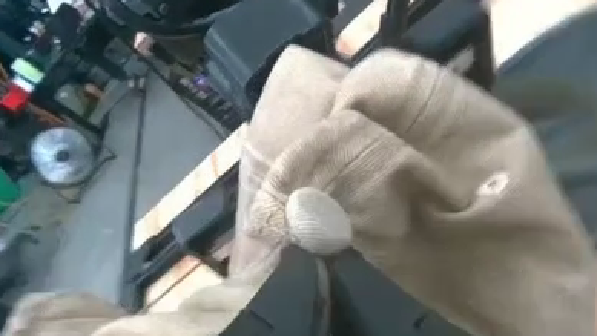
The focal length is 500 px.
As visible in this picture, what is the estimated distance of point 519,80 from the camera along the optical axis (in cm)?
42.3

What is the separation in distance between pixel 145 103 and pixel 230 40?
449.1cm

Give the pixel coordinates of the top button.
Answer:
(319, 218)

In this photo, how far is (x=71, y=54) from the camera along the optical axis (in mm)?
4249

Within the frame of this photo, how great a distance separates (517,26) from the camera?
0.525 m

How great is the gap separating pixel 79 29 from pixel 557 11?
14.233 ft

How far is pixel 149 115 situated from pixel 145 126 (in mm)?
116

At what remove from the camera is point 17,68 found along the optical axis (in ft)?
13.561

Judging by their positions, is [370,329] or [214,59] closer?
[370,329]

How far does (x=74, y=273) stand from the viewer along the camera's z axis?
3.430 m

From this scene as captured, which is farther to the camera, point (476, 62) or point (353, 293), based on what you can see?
point (476, 62)

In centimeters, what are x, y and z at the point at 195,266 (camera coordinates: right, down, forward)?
(-14.8, 14.1, 70.4)

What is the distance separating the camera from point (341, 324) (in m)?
0.088

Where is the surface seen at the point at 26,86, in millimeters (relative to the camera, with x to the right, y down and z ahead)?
(-2346, -702, 4202)

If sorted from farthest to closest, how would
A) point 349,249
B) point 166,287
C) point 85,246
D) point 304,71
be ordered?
point 85,246 → point 166,287 → point 304,71 → point 349,249

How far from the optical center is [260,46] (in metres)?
0.211

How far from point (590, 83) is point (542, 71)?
3.6 centimetres

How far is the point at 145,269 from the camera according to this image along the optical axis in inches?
30.67
